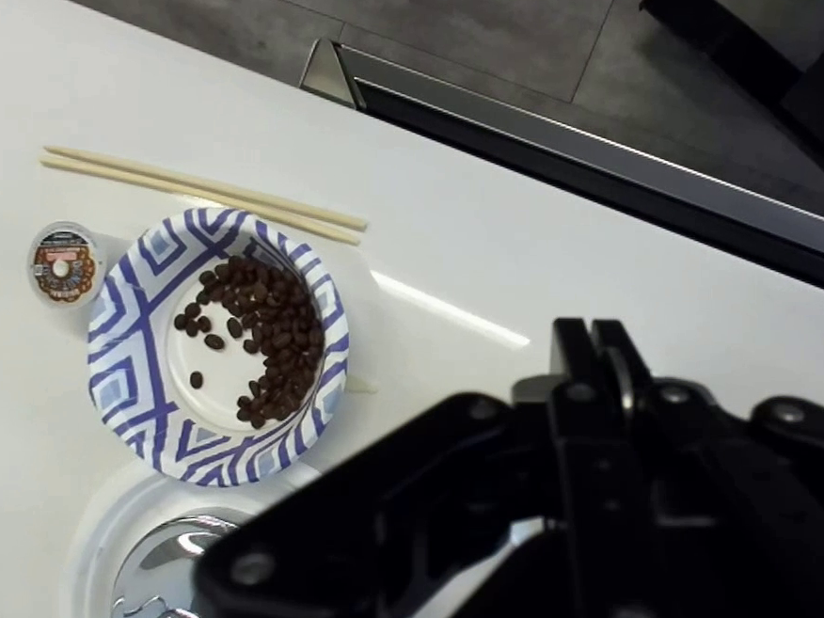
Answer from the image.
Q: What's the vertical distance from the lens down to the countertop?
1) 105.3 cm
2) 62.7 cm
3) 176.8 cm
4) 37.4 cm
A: 4)
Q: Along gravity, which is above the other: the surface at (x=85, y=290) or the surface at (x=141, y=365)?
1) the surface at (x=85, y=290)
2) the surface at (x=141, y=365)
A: 1)
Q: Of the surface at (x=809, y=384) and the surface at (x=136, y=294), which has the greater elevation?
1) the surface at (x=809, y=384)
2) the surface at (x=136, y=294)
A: 2)
